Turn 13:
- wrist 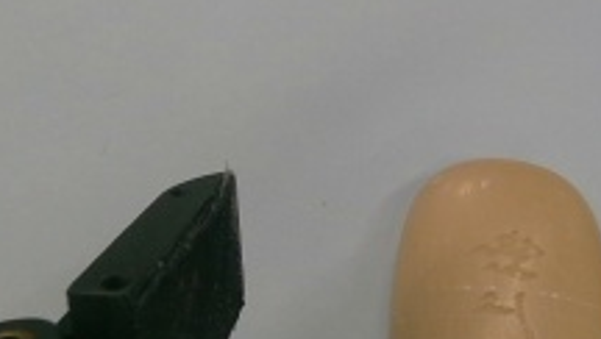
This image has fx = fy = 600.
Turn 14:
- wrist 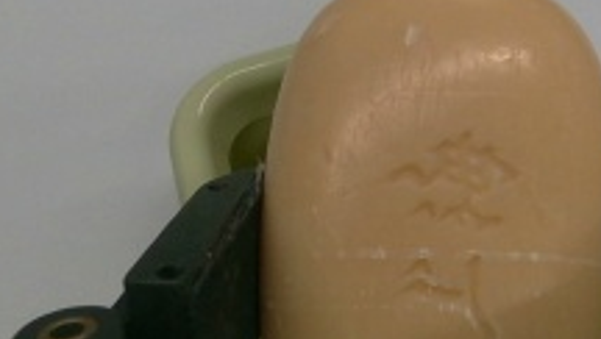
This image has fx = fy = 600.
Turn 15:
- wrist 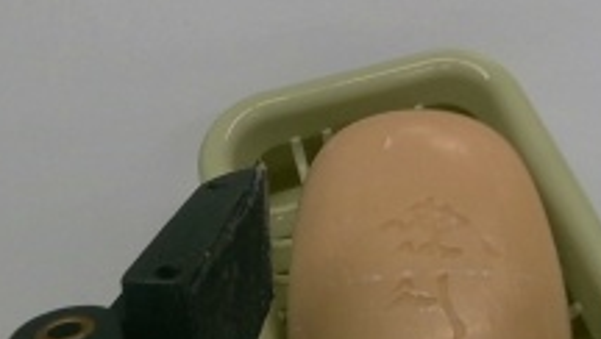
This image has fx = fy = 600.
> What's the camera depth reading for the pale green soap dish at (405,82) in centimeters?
15.8 centimeters
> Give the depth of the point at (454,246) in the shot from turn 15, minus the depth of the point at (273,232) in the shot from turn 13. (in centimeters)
-7.4 centimeters
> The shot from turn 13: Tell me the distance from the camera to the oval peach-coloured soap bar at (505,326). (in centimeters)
13.8 centimeters
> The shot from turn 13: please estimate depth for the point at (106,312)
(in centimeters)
6.8 centimeters
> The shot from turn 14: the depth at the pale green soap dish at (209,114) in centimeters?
13.6 centimeters
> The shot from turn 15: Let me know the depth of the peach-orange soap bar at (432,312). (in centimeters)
10.8 centimeters
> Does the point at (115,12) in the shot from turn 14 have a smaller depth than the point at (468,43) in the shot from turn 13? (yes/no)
yes
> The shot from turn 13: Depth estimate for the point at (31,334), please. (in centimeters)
7.0 centimeters
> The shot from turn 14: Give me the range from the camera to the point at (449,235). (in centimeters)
7.6 centimeters
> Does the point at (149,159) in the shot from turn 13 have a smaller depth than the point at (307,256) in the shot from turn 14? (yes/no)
no
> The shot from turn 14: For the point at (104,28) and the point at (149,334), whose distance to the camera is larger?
the point at (104,28)
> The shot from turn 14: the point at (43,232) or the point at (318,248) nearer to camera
the point at (318,248)
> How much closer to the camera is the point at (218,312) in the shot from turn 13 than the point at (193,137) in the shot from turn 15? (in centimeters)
10.3 centimeters
